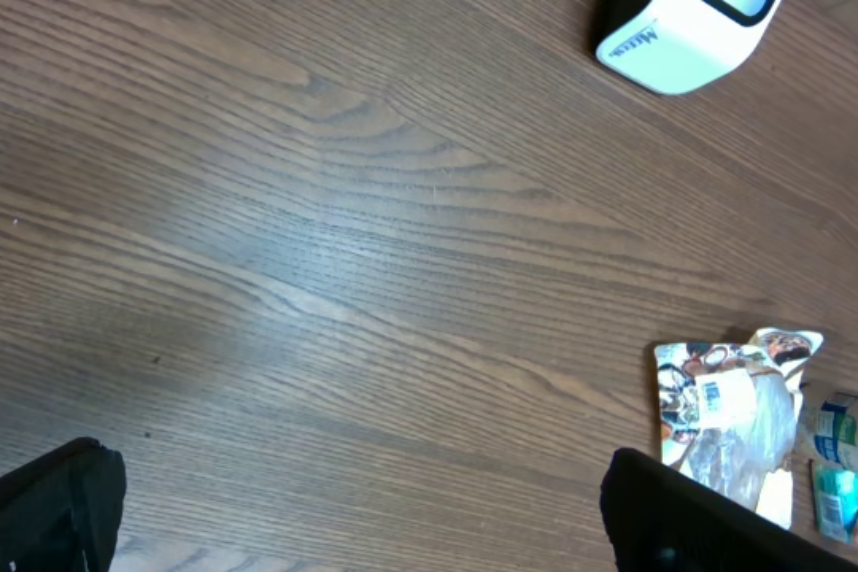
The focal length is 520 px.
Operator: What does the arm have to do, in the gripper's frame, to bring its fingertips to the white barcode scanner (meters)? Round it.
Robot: About 0.21 metres to the right, 0.07 metres up and 0.30 metres forward.
